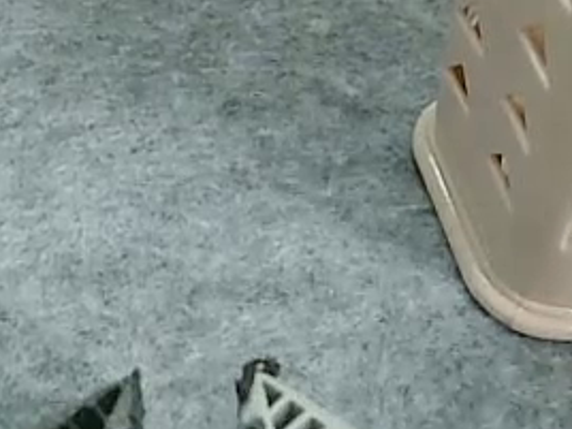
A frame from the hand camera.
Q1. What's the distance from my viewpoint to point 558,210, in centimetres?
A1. around 18.2 centimetres

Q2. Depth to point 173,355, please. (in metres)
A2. around 0.202 metres

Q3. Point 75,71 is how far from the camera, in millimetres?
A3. around 258 millimetres

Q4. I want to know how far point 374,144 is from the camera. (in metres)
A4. around 0.242 metres

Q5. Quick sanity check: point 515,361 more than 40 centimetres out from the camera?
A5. no

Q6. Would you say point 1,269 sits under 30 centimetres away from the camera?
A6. yes

